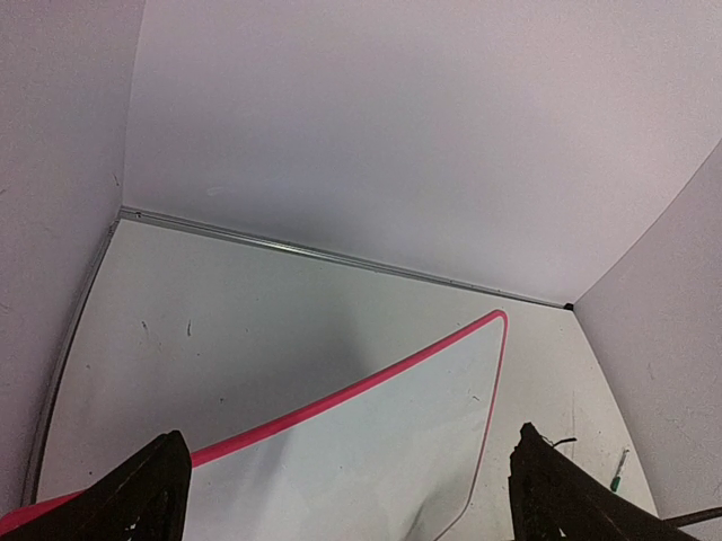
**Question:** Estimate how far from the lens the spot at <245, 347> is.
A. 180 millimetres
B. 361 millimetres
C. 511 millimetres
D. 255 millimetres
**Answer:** C. 511 millimetres

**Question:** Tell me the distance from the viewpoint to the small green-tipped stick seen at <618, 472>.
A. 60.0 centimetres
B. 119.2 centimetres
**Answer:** A. 60.0 centimetres

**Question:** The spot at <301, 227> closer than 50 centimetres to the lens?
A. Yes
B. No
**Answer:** B. No

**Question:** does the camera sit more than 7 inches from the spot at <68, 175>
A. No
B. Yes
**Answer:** B. Yes

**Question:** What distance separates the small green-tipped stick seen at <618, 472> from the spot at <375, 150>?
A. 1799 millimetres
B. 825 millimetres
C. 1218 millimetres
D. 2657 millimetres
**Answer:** B. 825 millimetres

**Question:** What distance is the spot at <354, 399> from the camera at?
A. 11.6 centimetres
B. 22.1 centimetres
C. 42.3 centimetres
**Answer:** B. 22.1 centimetres

